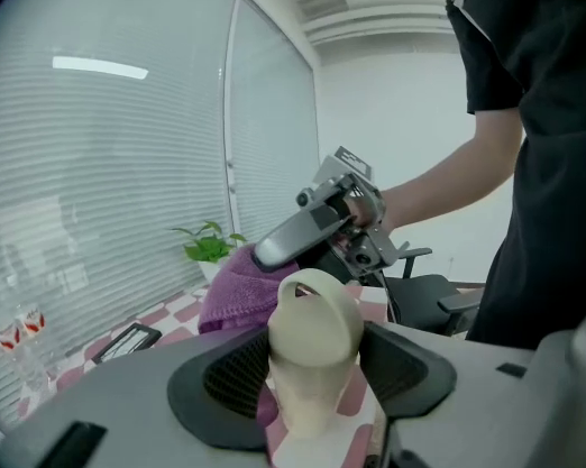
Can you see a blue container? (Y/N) N
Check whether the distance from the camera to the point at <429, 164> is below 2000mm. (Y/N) Y
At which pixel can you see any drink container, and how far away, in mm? <314, 336>, 95mm
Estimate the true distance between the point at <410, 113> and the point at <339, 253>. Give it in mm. ~1854mm
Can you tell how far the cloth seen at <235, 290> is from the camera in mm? ~106mm
